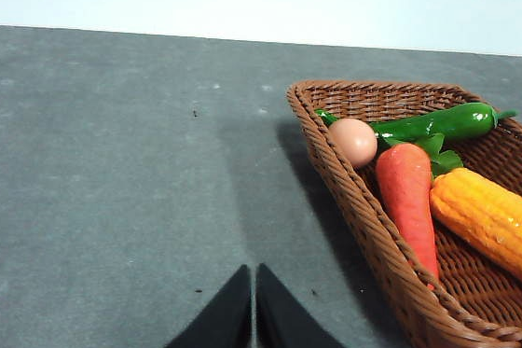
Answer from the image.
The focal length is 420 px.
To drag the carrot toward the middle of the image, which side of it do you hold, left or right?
left
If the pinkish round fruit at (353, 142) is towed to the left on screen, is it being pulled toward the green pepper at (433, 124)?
no
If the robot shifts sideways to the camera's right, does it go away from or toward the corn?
toward
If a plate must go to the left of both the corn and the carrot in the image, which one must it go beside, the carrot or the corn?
the carrot
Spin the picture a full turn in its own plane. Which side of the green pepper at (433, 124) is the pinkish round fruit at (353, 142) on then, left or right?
left
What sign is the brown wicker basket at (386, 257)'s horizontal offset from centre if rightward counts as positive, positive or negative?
positive
